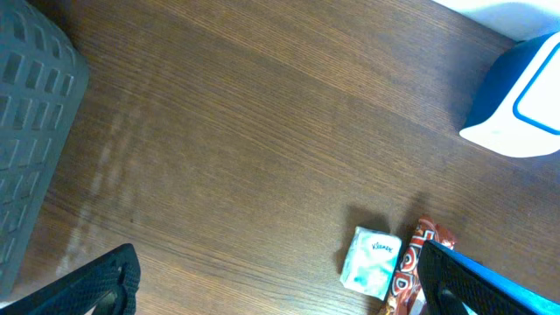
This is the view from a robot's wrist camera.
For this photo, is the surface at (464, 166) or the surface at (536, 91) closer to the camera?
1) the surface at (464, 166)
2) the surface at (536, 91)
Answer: 2
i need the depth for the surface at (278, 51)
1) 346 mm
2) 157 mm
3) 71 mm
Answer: 1
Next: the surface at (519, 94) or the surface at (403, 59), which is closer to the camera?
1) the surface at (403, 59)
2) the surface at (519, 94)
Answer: 2
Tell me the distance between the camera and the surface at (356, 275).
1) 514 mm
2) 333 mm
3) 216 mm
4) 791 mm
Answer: 2
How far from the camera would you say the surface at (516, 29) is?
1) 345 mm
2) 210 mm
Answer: 1
